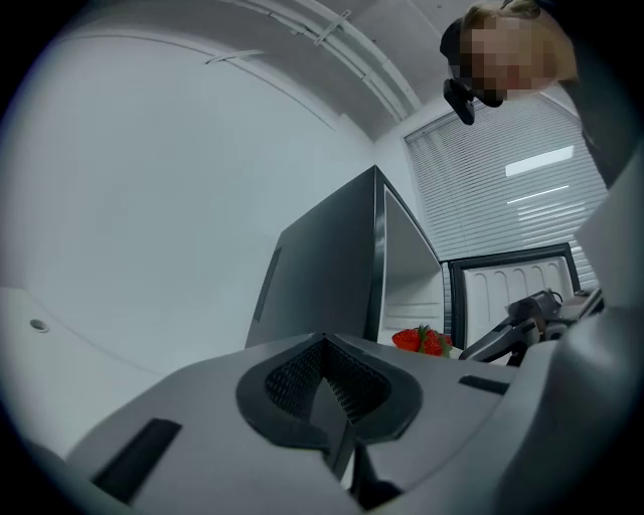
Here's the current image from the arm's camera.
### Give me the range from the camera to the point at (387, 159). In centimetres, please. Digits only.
99.2

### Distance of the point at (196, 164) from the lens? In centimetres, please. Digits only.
34.0

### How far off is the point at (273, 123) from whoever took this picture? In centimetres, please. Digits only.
55.8

